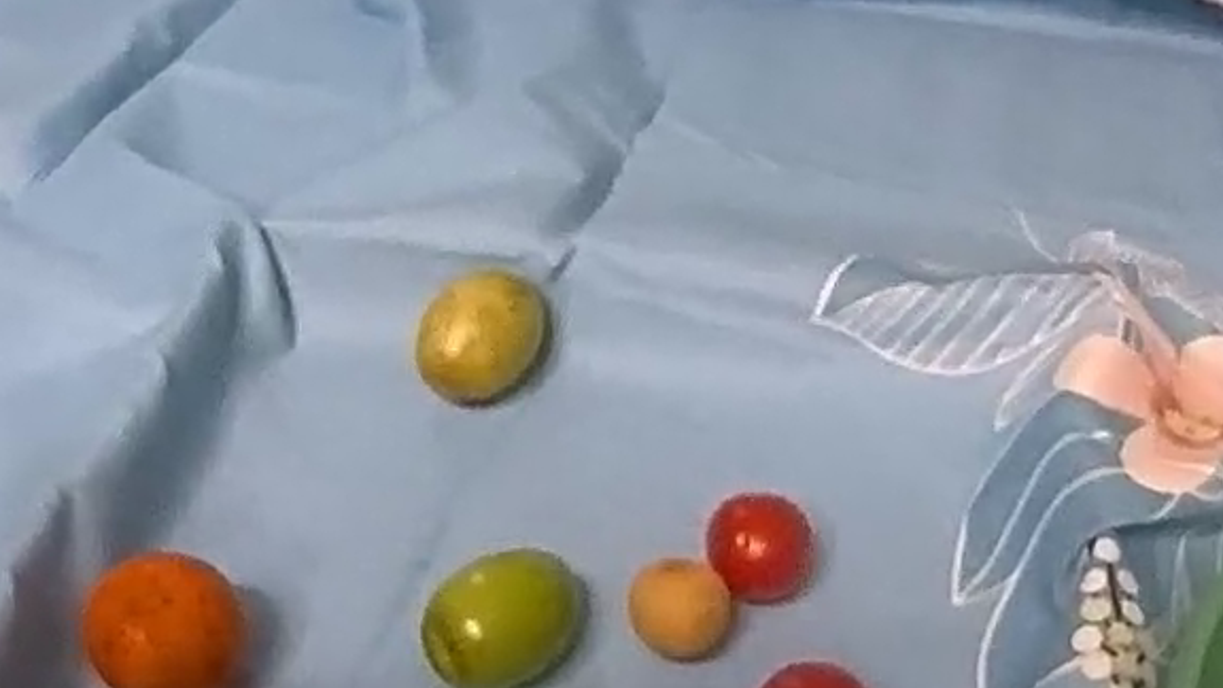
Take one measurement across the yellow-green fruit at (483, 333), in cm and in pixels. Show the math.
Actual span ≈ 4.4 cm
Opposite edges: (431, 386), (533, 284)
Span in pixels = √((533 - 431)² + (386 - 284)²) = 144 px
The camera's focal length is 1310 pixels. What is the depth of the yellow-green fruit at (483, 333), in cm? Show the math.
Depth = focal length · actual span / span in pixels = 1310 · 4.4 / 144 = 40.0 cm
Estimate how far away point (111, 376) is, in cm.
38.6
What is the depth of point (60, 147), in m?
0.51
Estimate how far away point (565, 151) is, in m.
0.46
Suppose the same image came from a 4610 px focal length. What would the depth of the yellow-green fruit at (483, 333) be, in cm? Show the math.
Depth = focal length · actual span / span in pixels = 4610 · 4.4 / 144 = 140.9 cm
